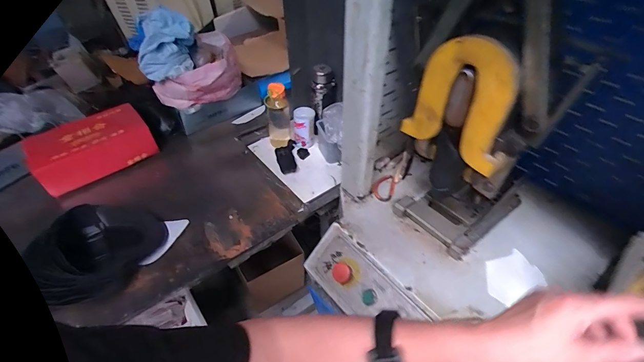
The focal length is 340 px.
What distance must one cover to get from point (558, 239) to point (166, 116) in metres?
1.128

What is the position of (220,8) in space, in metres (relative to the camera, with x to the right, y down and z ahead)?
(-0.425, -0.720, 1.437)

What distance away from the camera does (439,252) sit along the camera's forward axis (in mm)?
677

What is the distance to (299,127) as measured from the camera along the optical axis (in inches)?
39.98

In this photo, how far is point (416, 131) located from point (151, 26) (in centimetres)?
84.8

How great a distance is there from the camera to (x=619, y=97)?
2.070 ft

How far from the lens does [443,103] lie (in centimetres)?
50.0

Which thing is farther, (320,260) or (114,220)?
(114,220)

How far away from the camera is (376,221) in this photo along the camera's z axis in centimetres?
73.4

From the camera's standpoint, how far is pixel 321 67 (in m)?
0.975

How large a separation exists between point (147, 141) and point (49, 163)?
249 millimetres

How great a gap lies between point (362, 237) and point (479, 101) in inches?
14.04

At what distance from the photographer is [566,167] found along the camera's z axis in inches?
28.55

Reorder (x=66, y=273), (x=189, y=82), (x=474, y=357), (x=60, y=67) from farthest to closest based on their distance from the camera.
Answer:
(x=60, y=67)
(x=189, y=82)
(x=66, y=273)
(x=474, y=357)

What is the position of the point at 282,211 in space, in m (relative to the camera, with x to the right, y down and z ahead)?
(-0.106, 0.082, 0.922)

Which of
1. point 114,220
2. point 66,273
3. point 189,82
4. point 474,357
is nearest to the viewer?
point 474,357

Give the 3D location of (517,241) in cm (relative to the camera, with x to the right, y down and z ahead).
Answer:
(39.7, 12.3, 70.1)

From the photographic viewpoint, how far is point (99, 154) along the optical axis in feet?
3.215

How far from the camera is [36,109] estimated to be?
1.053 meters

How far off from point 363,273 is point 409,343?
33.7 cm

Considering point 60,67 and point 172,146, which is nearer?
point 172,146

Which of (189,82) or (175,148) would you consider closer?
(189,82)

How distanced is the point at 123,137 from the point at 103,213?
0.934ft
